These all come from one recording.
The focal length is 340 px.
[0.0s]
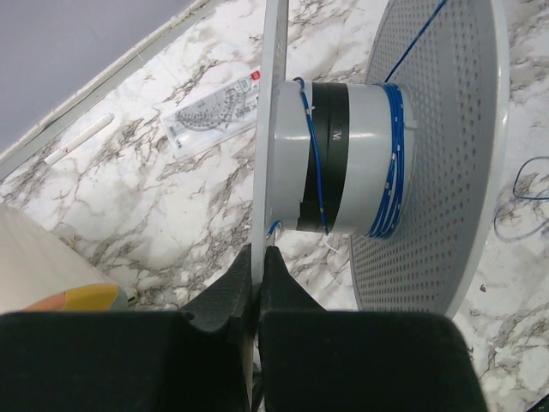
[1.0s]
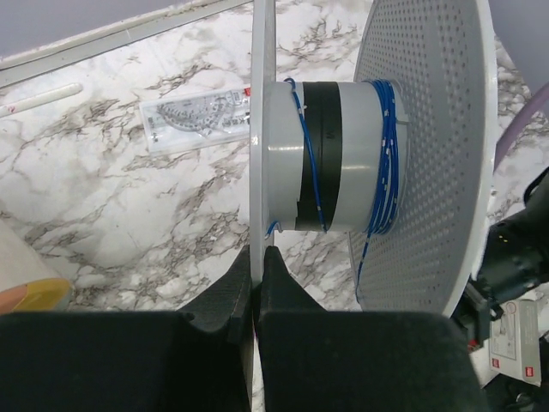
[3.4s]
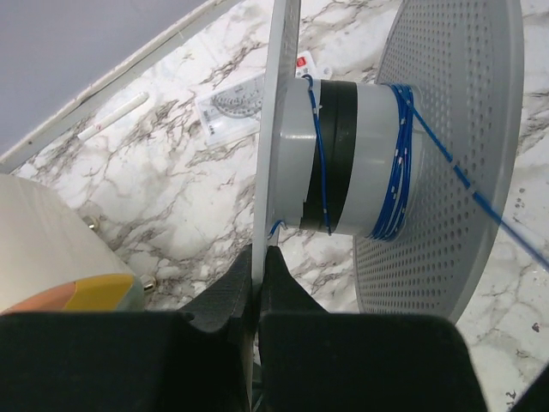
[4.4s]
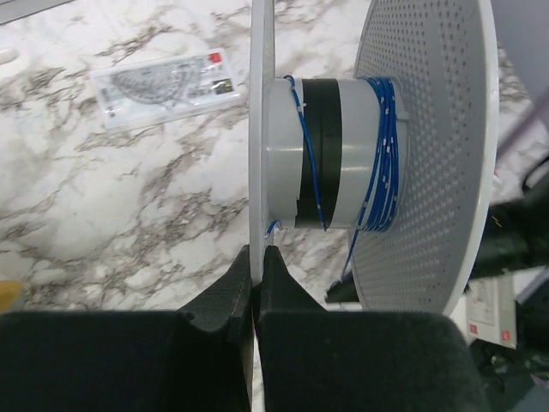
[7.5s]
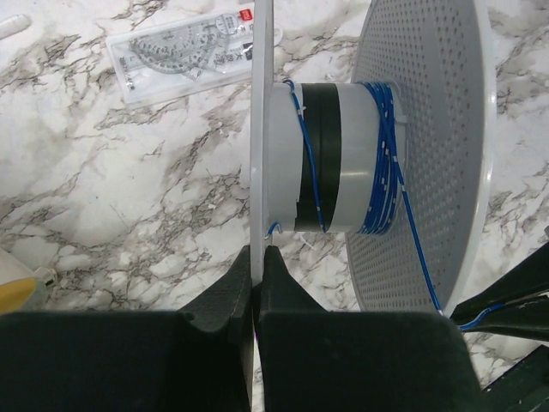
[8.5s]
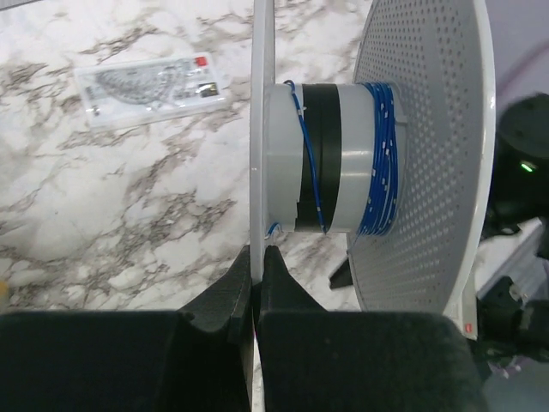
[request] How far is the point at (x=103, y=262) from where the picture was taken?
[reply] 39.5 centimeters
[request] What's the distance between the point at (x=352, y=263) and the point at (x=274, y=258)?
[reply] 11.4 centimeters
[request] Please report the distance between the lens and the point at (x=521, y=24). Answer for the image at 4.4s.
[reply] 59.9 centimeters
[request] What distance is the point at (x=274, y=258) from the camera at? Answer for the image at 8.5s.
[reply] 12.3 centimeters
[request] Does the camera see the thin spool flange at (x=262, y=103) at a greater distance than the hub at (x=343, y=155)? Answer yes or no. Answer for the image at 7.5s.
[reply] no
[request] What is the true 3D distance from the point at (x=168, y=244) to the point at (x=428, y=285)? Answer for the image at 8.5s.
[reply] 35.6 centimeters
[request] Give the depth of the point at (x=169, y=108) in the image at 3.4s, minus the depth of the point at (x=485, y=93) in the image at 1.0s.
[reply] 39.0 centimeters
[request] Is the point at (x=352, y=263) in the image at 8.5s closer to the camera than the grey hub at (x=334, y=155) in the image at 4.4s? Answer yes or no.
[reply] no
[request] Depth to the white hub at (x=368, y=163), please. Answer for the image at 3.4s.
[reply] 14.7 centimeters
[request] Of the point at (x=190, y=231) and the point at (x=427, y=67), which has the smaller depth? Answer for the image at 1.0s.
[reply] the point at (x=427, y=67)
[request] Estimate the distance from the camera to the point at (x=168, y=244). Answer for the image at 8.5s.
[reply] 42.5 centimeters
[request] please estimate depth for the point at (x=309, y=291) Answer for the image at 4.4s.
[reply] 46.5 centimeters
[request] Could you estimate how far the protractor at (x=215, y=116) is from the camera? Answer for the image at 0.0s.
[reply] 49.9 centimeters
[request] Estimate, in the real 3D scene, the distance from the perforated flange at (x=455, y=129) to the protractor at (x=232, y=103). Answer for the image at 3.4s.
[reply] 39.3 centimeters
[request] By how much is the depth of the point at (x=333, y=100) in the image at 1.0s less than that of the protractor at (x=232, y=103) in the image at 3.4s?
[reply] 31.6 centimeters
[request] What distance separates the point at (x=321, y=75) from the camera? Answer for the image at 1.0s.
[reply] 54.1 centimeters
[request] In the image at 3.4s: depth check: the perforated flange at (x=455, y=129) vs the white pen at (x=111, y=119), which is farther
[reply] the white pen
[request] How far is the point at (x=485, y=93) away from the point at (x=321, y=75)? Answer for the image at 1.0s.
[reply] 47.7 centimeters
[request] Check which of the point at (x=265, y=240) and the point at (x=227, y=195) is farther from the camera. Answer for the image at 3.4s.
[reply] the point at (x=227, y=195)
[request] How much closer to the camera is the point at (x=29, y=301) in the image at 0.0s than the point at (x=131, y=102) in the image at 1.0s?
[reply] 19.2 centimeters
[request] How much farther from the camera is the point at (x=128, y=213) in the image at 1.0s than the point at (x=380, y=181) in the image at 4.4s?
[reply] 29.5 centimeters
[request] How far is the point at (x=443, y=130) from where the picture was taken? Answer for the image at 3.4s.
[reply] 12.5 centimeters
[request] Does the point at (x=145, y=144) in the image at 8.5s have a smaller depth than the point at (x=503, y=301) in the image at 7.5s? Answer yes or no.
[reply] no
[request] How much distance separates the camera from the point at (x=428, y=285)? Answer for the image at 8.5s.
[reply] 12.8 centimeters
